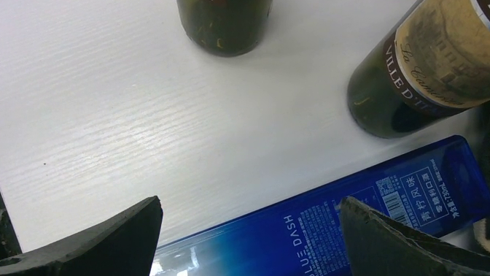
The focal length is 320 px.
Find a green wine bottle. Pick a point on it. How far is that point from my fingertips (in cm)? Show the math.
Where the fingertips would meet: pixel (249, 203), depth ≈ 15.0 cm
Green wine bottle: pixel (223, 16), depth ≈ 21.4 cm
Ahead = object depth − fingertip depth = 21.4 − 15.0 = 6.4 cm
Right of the fingertips ≈ -1.8 cm
Down from the fingertips ≈ -12.0 cm
Distance = √(ahead² + right² + down²) = √(6.4² + (-1.8)² + (-12.0)²) = 13.7 cm
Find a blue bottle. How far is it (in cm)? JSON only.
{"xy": [264, 259], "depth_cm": 19.1}
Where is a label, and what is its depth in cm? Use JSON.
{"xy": [455, 64], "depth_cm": 15.6}
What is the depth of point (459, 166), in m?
0.213
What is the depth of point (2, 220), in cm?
23.6
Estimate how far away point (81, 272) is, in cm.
8.0
